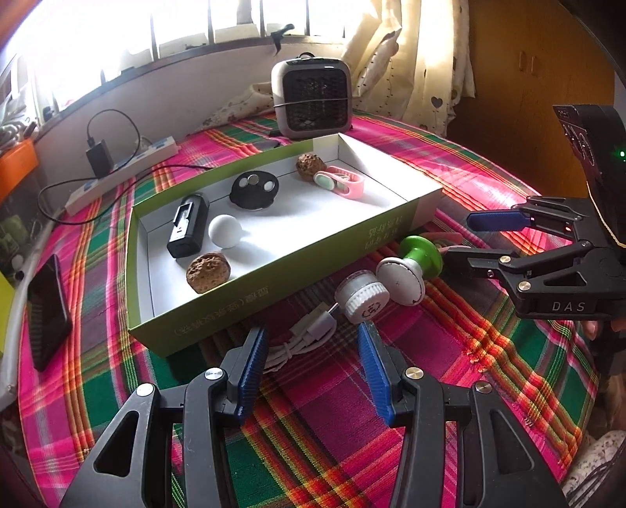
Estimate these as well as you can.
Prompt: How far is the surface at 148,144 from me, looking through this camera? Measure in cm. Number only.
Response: 37.8

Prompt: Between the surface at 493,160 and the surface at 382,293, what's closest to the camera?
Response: surface at 382,293

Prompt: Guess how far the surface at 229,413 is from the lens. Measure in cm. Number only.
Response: 6.2

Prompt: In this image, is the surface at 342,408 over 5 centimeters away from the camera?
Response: Yes

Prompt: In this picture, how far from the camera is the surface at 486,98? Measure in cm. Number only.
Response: 59.9

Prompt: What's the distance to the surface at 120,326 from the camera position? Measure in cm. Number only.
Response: 13.5

